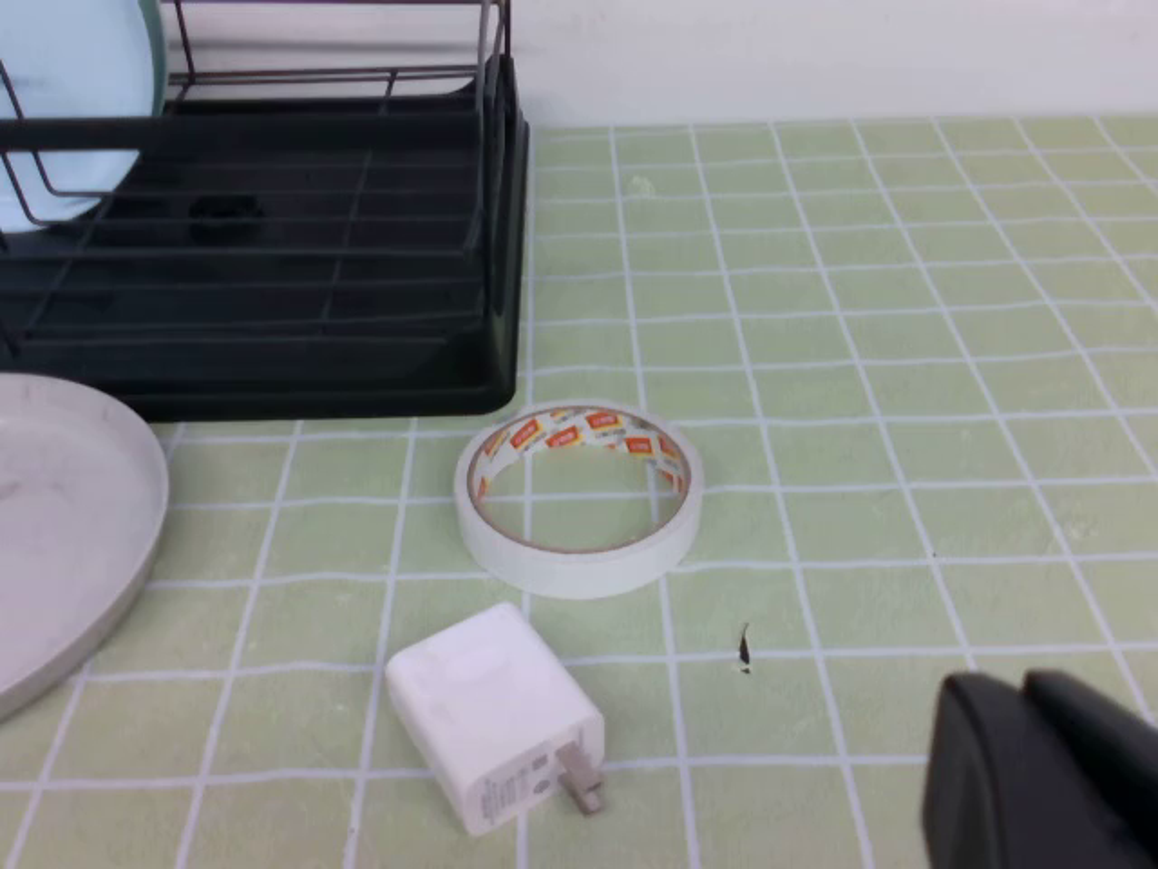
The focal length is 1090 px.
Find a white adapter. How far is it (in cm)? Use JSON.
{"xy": [496, 716], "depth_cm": 33.6}
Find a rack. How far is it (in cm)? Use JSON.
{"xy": [299, 254], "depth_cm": 54.1}
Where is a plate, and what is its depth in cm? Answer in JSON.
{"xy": [82, 460], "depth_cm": 46.9}
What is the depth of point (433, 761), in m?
0.337
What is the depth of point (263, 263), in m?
0.547
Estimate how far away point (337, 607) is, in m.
0.411
